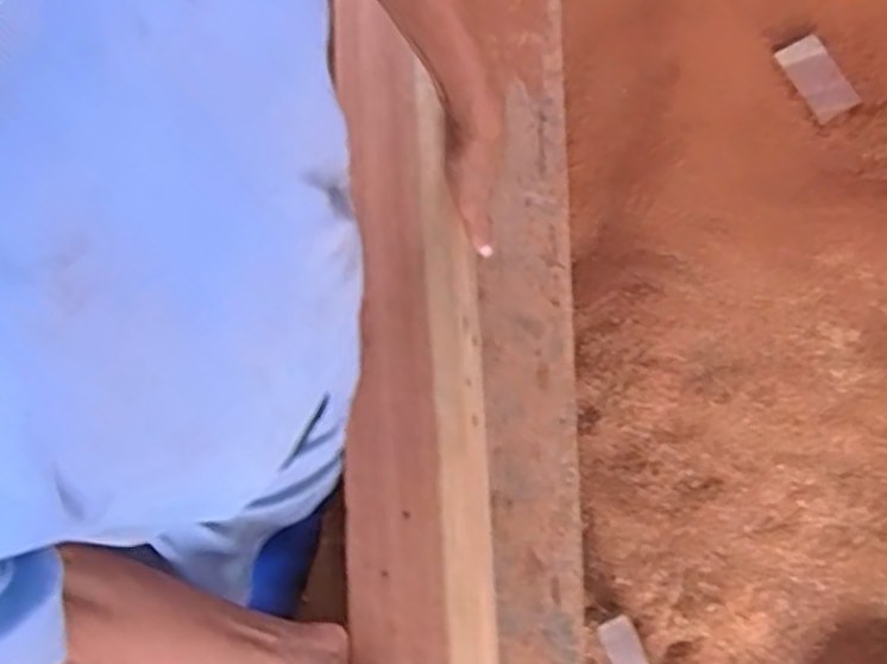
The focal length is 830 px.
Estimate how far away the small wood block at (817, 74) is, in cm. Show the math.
Endpoints: (792, 42), (843, 116)
True size ≈ 10.7 cm
Size in pixels = sqrt((843 - 792)^2 + (116 - 42)^2) = 90 px
Distance = focal length * true size / size in pixels = 830 * 10.7 / 90 = 98.7 cm
